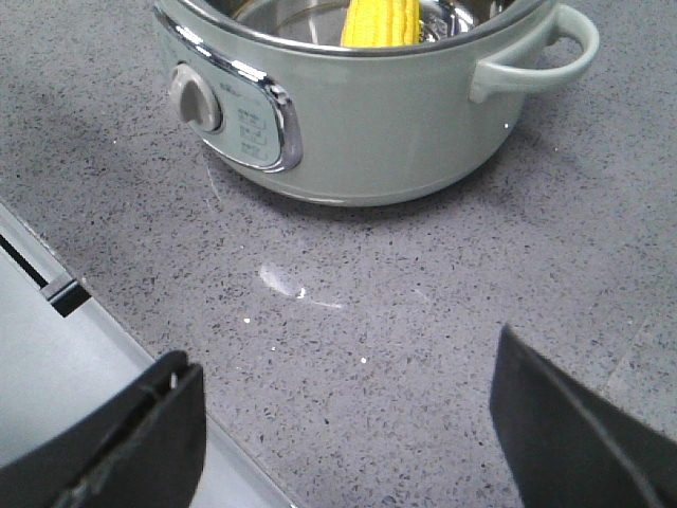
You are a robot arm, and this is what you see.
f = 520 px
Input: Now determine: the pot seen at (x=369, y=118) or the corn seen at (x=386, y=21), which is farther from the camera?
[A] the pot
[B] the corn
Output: [B] the corn
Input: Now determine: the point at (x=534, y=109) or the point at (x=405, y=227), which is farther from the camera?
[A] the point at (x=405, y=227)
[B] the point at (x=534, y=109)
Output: [B] the point at (x=534, y=109)
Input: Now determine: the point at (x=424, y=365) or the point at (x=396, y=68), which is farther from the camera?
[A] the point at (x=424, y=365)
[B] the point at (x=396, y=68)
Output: [A] the point at (x=424, y=365)
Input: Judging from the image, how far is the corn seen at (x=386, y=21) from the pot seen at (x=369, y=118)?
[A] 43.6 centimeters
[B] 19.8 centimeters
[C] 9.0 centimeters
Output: [C] 9.0 centimeters
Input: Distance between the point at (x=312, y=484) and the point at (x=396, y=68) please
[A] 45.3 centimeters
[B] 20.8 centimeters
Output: [B] 20.8 centimeters
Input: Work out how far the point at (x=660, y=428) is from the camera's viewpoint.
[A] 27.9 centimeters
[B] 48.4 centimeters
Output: [A] 27.9 centimeters
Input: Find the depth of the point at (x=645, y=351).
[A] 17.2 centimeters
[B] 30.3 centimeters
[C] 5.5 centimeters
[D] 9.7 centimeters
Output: [B] 30.3 centimeters
